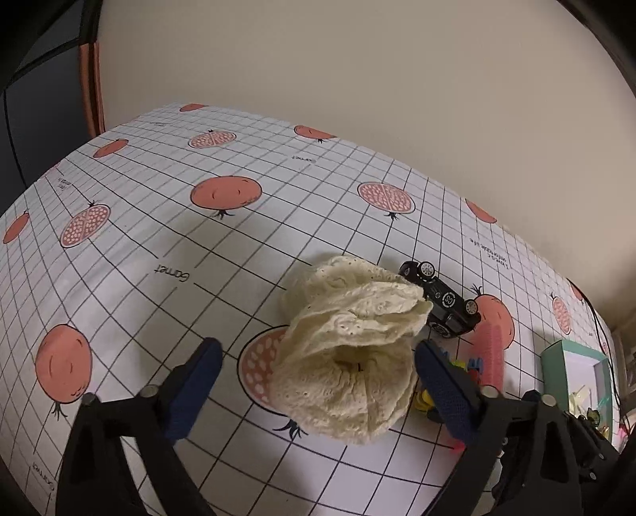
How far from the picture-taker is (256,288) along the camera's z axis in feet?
0.540

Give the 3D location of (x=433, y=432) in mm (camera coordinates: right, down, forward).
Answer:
(76, 104, 122)

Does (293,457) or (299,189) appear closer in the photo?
(293,457)

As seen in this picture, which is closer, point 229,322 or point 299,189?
point 229,322

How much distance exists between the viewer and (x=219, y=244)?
7.15 inches

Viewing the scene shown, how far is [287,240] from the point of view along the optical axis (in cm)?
19.7

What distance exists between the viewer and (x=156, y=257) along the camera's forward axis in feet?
0.532

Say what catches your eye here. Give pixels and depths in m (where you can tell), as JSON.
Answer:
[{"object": "pomegranate-print tablecloth", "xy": [167, 246], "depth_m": 0.170}, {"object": "crumpled cream lace cloth", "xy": [346, 357]}]

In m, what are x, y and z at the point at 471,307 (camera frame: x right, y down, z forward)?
(0.110, 0.024, 0.148)

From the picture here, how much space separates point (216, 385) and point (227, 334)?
0.034 metres

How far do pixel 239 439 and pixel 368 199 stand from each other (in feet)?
0.818

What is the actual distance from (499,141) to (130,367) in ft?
1.650

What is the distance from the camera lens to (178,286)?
152 millimetres

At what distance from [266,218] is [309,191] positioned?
0.207 feet

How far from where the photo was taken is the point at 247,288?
0.163 metres

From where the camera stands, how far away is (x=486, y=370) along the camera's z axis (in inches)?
5.17

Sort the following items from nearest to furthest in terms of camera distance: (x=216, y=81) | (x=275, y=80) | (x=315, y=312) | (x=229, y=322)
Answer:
(x=315, y=312) → (x=229, y=322) → (x=275, y=80) → (x=216, y=81)

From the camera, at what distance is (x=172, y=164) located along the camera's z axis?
24.2cm
